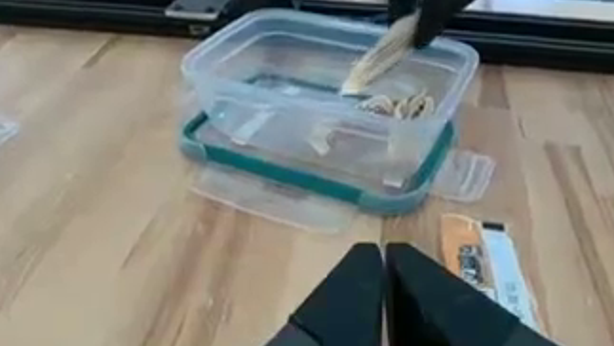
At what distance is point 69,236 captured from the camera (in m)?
0.376

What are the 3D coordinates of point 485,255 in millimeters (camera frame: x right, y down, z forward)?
(101, 46, 343)

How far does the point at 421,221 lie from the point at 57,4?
441 mm

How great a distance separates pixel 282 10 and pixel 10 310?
30.1 centimetres

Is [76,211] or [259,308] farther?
[76,211]

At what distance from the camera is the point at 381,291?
0.084 metres

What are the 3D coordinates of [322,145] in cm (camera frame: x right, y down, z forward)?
(1.0, -1.7, 38.6)

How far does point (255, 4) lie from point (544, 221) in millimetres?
309

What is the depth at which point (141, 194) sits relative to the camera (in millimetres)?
414

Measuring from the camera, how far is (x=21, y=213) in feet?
1.295

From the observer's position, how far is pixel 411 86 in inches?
16.85

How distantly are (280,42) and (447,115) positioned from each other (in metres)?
0.186

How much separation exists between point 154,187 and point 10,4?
0.320 metres

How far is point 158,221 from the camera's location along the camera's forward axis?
0.389 meters

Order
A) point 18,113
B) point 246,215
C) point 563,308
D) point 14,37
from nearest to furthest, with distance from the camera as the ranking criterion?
1. point 563,308
2. point 246,215
3. point 18,113
4. point 14,37

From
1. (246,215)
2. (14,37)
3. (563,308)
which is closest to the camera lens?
(563,308)

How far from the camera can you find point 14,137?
1.536 feet

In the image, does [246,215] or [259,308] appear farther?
[246,215]

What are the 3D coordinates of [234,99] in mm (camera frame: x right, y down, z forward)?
(-45, -46, 386)

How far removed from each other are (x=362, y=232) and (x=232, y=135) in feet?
0.375

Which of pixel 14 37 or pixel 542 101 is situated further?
pixel 14 37

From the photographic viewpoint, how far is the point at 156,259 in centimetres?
35.8

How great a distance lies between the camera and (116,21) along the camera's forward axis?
1.957 feet
